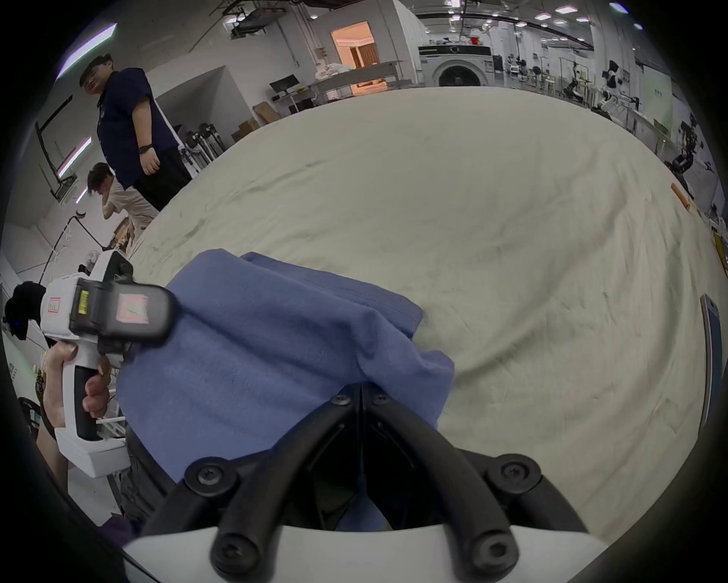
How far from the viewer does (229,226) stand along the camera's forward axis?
25.3cm

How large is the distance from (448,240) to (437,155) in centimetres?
14.2

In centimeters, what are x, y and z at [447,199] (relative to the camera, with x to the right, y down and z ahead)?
(7.1, -7.9, 16.4)

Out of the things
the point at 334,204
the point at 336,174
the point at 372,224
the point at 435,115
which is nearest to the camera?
the point at 372,224

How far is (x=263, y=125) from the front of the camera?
3.934 metres

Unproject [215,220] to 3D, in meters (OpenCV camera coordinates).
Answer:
(-0.247, -0.119, 0.289)

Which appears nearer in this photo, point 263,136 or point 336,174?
point 336,174

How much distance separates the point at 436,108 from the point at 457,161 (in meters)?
0.289

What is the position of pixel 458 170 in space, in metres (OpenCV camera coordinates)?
(0.095, -0.122, 0.183)

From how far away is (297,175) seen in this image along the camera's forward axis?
0.896 ft

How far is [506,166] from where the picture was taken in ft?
0.563

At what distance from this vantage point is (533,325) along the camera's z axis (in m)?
0.097

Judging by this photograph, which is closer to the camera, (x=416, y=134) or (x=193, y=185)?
(x=416, y=134)

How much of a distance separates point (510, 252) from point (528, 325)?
5.2cm

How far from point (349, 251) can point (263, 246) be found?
0.099m

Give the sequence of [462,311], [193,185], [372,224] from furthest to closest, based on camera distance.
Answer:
[193,185], [372,224], [462,311]

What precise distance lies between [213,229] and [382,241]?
0.914 ft

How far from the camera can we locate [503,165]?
0.173 m

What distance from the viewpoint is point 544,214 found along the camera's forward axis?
0.422 ft

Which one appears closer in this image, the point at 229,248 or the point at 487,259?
the point at 487,259

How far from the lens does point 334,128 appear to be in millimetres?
386

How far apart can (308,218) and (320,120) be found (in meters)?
0.521

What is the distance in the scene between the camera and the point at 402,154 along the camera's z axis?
227mm
